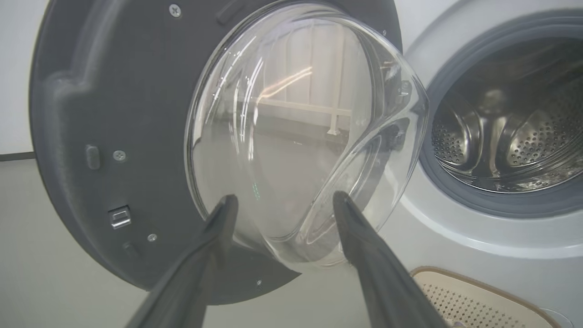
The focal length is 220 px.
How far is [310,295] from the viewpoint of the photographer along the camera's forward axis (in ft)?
1.92

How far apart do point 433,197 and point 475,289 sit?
226 millimetres

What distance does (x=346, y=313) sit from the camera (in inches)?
21.39

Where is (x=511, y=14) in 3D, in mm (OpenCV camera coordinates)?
(325, -242, 307)

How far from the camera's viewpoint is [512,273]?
17.09 inches

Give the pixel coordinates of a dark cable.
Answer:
[13, 156]

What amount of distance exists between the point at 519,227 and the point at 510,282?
0.13 metres

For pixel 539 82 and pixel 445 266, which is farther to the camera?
pixel 445 266

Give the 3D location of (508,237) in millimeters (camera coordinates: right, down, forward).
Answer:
(428, 119, 427)

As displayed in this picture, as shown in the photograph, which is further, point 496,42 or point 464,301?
point 464,301

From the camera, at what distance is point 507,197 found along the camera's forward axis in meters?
0.42

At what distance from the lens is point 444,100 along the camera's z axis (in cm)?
40.0

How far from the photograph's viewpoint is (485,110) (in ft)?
1.28

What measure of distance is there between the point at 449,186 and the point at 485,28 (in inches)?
11.14

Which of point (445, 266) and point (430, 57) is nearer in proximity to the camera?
point (430, 57)

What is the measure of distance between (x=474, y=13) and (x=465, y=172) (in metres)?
0.28

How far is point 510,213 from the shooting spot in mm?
412

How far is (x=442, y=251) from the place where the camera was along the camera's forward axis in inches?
19.74
